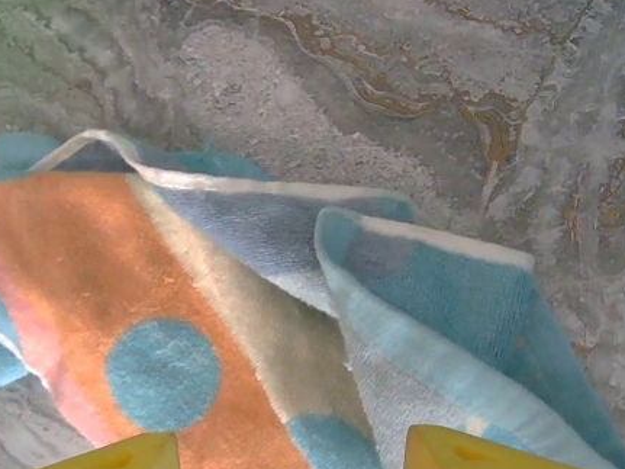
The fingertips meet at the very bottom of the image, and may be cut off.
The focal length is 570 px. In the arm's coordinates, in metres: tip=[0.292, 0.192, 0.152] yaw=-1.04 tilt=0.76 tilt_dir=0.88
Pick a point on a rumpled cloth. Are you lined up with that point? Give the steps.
Rumpled cloth: pixel (184, 314)
Going straight down, the gripper lands at: (379, 425)
Offset right in the picture ≈ -0.078 m
Offset up in the picture ≈ 0.041 m
Picture right, in the arm's axes = (cos(yaw), sin(yaw)) = (cos(-1.04), sin(-1.04)) = (0.506, -0.862)
Picture up, in the arm's axes = (-sin(yaw), cos(yaw)) = (0.862, 0.506)
Move = offset right × picture right + offset up × picture up = -0.078 × (0.506, -0.862) + 0.041 × (0.862, 0.506) = (-0.004, 0.088) m
New position = tip + move = (0.292, 0.192) + (-0.004, 0.088) = (0.288, 0.280) m
Distance to move = √((-0.004)² + 0.088²) = 0.088 m
Lined up (within 0.02 m)? 0.088 ≥ 0.02, so no
